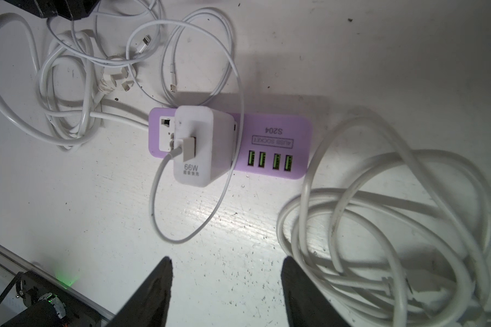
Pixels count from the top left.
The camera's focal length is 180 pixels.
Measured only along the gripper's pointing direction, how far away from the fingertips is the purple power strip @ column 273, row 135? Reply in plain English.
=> It's 8.2 centimeters.
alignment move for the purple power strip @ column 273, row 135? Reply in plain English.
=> Approximately 3.9 centimeters right and 3.6 centimeters up.
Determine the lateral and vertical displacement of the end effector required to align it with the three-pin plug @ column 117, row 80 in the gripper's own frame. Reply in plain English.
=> Shift 13.4 centimeters left and 6.8 centimeters up.
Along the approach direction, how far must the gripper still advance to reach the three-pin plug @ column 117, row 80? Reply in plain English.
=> About 18.4 centimeters, forward only.
